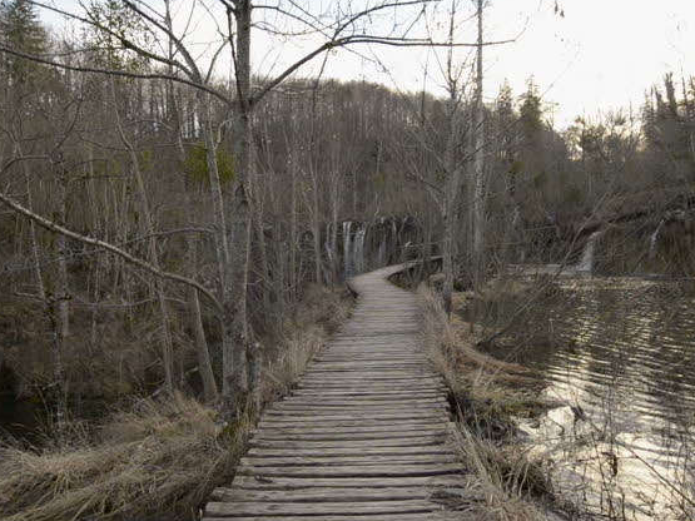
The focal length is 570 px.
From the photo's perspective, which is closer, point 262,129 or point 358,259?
point 262,129

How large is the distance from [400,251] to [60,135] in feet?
74.7

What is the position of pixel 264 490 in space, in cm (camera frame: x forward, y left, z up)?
(385, 55, -153)

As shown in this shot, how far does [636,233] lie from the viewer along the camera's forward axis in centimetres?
2277

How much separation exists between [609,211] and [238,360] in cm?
2378

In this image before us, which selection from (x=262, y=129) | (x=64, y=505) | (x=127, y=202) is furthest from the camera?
(x=262, y=129)

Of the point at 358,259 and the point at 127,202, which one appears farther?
the point at 358,259

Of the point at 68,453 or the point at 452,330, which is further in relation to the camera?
the point at 452,330

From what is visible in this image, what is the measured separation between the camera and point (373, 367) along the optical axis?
7362 millimetres

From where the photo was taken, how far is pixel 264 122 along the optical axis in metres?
18.1

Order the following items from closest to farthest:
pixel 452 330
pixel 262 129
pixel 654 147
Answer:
1. pixel 452 330
2. pixel 262 129
3. pixel 654 147

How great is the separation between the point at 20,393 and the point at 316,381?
10188mm

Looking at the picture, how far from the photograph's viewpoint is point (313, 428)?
5.08m

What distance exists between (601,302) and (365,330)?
7.30m

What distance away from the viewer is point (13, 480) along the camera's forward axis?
4.47 meters

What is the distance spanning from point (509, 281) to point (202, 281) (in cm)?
812

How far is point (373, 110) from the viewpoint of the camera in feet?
136

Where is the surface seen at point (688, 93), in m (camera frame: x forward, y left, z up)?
(35.62, -20.97, 10.31)

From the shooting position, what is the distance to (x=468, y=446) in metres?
4.33

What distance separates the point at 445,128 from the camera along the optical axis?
11.2 meters

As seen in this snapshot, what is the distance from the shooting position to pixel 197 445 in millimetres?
4857

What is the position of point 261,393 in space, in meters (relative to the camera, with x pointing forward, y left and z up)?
(6.31, 0.95, -1.46)

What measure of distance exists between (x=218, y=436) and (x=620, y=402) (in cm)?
550
